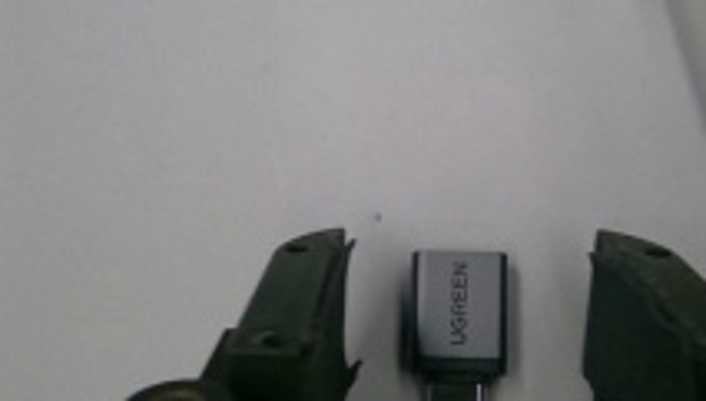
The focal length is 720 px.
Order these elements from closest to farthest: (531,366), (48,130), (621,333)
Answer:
(621,333) < (531,366) < (48,130)

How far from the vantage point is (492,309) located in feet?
0.34

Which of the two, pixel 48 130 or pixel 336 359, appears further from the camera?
pixel 48 130

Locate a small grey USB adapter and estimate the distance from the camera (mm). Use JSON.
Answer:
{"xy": [455, 316], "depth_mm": 104}

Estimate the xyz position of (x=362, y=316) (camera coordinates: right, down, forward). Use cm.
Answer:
(0.2, 1.8, 11.4)

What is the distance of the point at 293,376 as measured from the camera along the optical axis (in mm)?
68

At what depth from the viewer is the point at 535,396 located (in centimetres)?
10.7

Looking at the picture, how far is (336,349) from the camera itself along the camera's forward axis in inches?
3.50

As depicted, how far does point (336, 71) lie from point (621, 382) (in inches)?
2.79

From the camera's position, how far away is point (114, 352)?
0.383 feet

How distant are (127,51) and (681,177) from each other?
9.7cm

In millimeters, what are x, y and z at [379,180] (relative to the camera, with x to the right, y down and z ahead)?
(5, -3, 119)

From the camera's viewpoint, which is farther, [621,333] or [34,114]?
[34,114]

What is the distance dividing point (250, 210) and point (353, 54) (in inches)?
1.27

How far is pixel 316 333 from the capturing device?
0.07m

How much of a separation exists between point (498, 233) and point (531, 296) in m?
0.01

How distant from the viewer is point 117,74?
0.13 meters

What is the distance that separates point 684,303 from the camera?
0.239 ft
